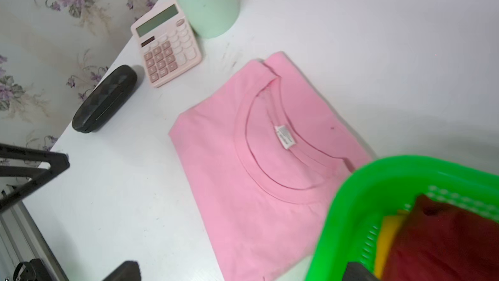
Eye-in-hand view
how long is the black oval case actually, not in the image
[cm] 15.8 centimeters
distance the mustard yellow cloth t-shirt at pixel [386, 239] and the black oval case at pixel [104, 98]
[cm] 48.5 centimeters
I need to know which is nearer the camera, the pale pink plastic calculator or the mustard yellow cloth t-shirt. the mustard yellow cloth t-shirt
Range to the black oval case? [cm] 41.3 centimeters
